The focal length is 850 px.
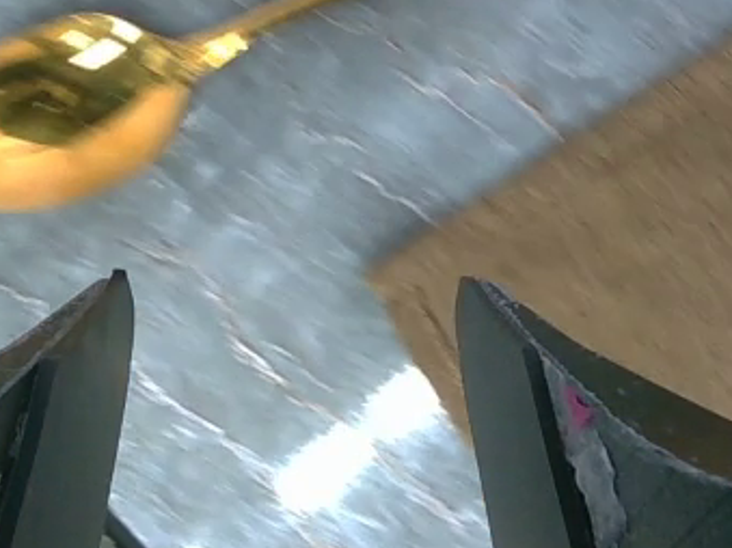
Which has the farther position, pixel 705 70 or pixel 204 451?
pixel 204 451

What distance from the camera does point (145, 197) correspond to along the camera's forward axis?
8.40 inches

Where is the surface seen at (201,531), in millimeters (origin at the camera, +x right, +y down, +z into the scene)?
(-46, 71, 239)

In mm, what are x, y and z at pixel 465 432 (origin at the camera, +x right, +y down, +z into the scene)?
(24, 39, 220)

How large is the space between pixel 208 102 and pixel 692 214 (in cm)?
11.7

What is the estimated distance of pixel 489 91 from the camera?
19.5 centimetres

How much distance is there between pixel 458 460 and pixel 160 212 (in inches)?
3.89

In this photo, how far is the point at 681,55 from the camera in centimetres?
18.8

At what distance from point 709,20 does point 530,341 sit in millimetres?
111

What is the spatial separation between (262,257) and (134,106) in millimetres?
50

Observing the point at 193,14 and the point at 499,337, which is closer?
the point at 499,337

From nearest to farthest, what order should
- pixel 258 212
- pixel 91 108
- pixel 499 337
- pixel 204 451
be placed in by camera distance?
pixel 499 337, pixel 91 108, pixel 258 212, pixel 204 451

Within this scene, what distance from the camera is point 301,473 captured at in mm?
229

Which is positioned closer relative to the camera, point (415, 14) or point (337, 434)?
point (415, 14)

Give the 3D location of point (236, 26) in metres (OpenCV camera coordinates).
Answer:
(-0.031, -0.059, 0.196)

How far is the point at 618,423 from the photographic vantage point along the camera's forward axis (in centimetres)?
8.8

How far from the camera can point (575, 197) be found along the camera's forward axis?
20.0 centimetres

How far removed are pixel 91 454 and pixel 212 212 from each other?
100 mm

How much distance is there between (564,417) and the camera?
0.312 feet

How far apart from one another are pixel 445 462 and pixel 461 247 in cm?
5.7

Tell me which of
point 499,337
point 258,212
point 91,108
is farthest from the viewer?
point 258,212

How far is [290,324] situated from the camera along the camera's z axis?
8.58 inches

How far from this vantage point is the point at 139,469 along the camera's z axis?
0.774 ft
